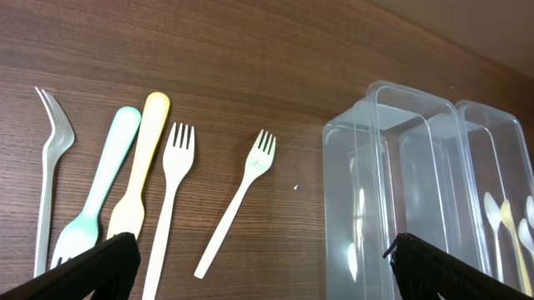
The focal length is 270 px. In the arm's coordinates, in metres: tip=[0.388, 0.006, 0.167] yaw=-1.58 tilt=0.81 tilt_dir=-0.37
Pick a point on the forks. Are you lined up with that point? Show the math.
Forks: at (170, 192)
Where the gripper would land if lowered straight down: (199, 236)
Gap right in the image ≈ -0.030 m
Gap up in the image ≈ 0.040 m
Image right, in the arm's axes = (cos(yaw), sin(yaw)) = (cos(-1.58), sin(-1.58)) = (-0.009, -1.000)
Image up, in the arm's axes = (-sin(yaw), cos(yaw)) = (1.000, -0.009)
Move = gap right · image right + gap up · image up = -0.030 · (-0.009, -1.000) + 0.040 · (1.000, -0.009) = (0.040, 0.030) m
Goal = tip + move = (0.388, 0.006) + (0.040, 0.030) = (0.428, 0.036) m
Length of the move = √(0.040² + 0.030²) = 0.050 m
Lined up (within 0.02 m)? 0.050 ≥ 0.02, so no
